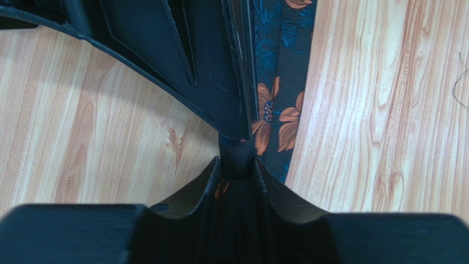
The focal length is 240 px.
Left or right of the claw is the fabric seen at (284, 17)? right
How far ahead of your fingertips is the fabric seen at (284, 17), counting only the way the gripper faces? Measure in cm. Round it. 7
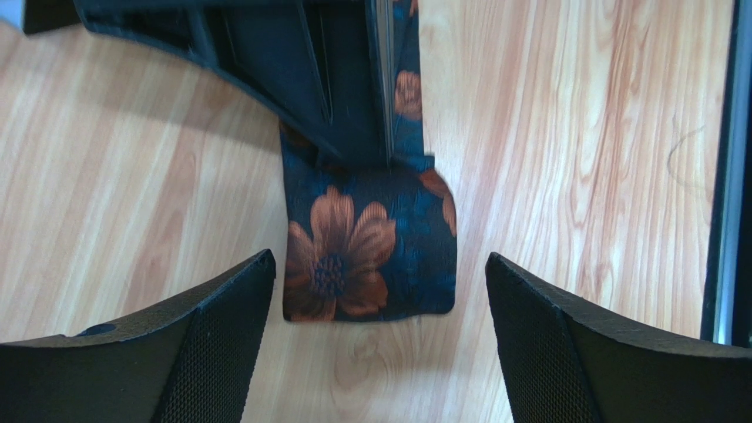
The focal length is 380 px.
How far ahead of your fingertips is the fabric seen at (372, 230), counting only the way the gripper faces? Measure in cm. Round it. 2
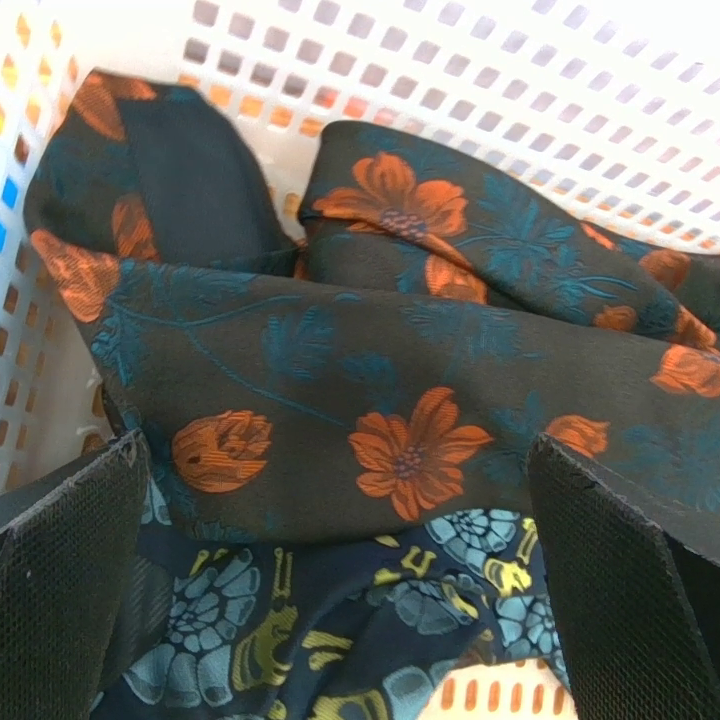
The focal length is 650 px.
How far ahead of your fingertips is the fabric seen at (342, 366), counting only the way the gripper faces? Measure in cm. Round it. 3
